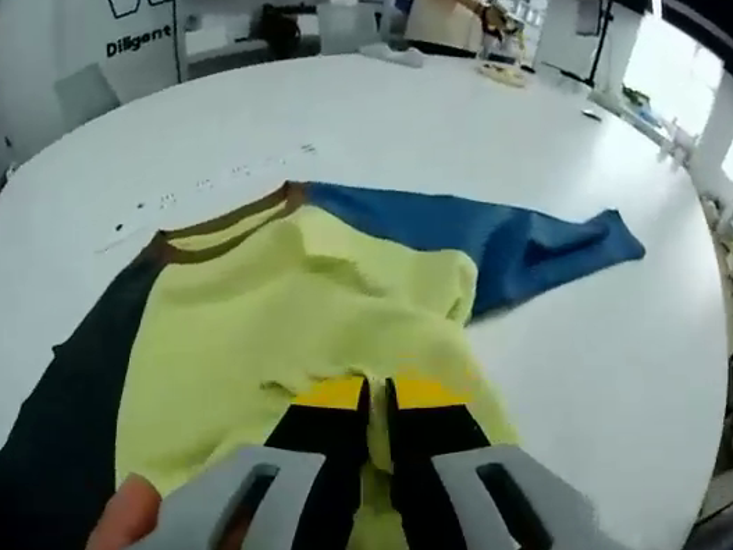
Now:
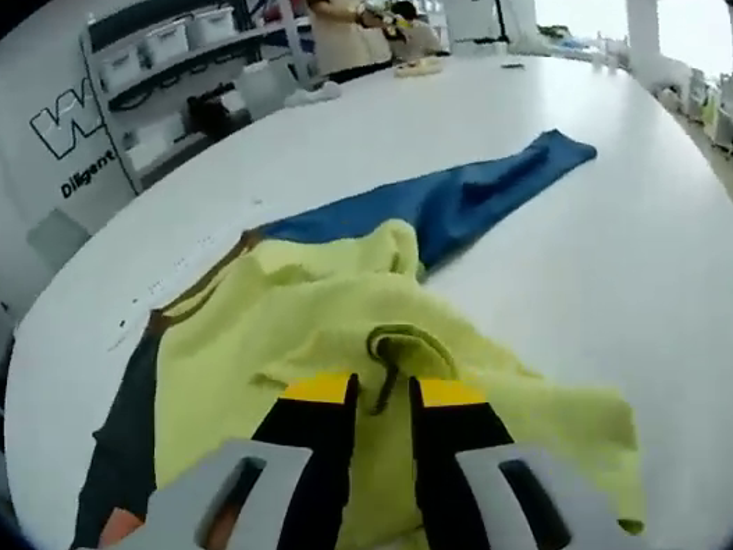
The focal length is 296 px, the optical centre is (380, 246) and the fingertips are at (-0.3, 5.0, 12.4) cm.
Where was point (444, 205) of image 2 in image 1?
[507, 255]
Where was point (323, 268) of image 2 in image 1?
[369, 271]
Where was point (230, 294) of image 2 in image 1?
[255, 256]
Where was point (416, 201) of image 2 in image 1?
[483, 237]
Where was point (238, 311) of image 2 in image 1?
[258, 278]
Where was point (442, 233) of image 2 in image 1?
[500, 286]
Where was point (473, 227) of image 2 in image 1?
[526, 291]
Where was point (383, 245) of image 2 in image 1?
[447, 282]
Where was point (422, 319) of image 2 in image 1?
[462, 384]
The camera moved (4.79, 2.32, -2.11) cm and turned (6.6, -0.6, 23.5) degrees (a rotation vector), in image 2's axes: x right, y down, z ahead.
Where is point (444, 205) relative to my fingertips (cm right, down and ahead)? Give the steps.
In image 1: (507, 255)
Lens distortion: too large to triangulate
Depth ≈ 23.3 cm
Right of the camera = (x − centre x) × depth / focal length = (444 − 380) × 23.3 / 296 = 5.0 cm
Down from the camera = (y − centre y) × depth / focal length = (205 − 246) × 23.3 / 296 = -3.2 cm
From the fingertips = (right, down, depth) − fingertips = (5.0, -3.2, 23.3) − (-0.3, 5.0, 12.4) = (5.3, -8.2, 10.9) cm
Between the fingers? no
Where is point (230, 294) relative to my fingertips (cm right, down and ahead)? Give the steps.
In image 1: (255, 256)
Lens distortion: too large to triangulate
Depth ≈ 20.4 cm
Right of the camera ≈ -11.5 cm
Down from the camera ≈ 3.7 cm
From the fingertips = (right, down, depth) − fingertips = (-11.5, 3.7, 20.4) − (-0.3, 5.0, 12.4) = (-11.2, -1.3, 8.0) cm
Between the fingers? no
